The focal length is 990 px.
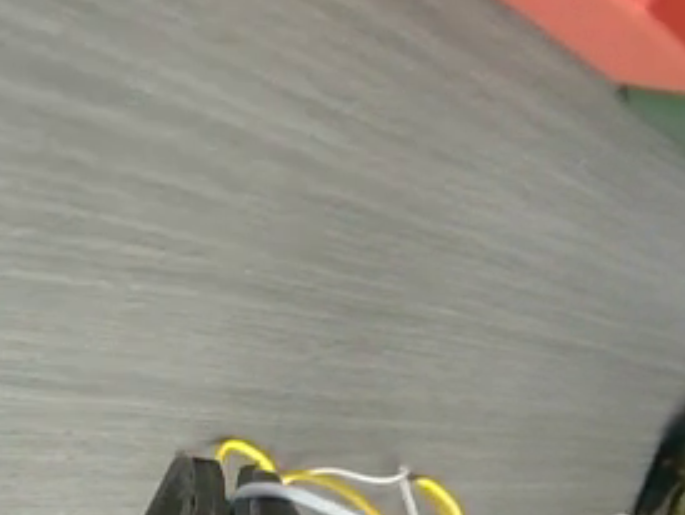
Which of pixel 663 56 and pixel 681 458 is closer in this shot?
pixel 663 56

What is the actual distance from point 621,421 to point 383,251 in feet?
0.95

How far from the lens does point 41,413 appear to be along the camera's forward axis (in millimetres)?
293

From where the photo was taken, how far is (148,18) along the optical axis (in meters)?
0.29

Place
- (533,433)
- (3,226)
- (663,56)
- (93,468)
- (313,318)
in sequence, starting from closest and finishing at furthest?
(3,226)
(93,468)
(313,318)
(663,56)
(533,433)

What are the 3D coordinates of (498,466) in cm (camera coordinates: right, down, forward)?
(8.1, 11.0, 51.8)

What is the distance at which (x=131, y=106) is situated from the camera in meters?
0.29

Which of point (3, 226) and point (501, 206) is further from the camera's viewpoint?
point (501, 206)

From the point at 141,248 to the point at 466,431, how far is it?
233 mm

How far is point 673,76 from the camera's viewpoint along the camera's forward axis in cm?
44.6

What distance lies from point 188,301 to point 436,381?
16.3 cm

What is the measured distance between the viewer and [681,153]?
580 millimetres

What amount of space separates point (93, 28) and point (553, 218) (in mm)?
279

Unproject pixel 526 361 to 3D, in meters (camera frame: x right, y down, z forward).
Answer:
(0.093, 0.054, 0.511)

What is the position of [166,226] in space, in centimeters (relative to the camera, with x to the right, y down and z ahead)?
(-5.7, -1.0, 31.3)

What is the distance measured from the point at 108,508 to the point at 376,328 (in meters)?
0.14

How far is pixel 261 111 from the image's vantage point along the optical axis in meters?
0.33

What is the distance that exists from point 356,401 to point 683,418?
37.0 centimetres

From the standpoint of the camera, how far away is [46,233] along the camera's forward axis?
0.28 metres

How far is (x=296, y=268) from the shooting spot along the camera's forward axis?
364 mm

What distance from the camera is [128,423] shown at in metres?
0.32

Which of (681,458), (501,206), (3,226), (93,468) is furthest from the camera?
(681,458)

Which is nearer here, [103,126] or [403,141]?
[103,126]
